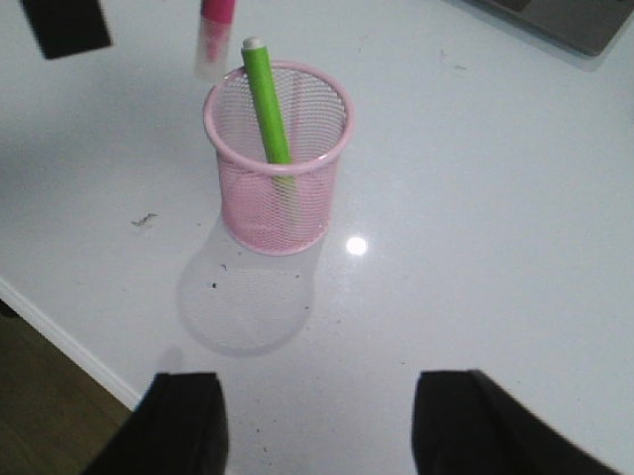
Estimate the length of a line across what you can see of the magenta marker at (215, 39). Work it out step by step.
Real size: about 1.3 cm
Endpoints: (198, 37), (228, 41)
Size in pixels = sqrt((228 - 198)^2 + (41 - 37)^2) = 30 px
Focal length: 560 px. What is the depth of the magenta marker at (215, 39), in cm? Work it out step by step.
Depth = focal length * real size / size in pixels = 560 * 1.3 / 30 = 24.3 cm
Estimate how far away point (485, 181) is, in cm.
44.6
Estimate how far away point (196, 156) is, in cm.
44.1
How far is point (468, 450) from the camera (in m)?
0.093
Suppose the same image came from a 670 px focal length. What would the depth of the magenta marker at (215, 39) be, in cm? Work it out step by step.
Depth = focal length * real size / size in pixels = 670 * 1.3 / 30 = 29.0 cm
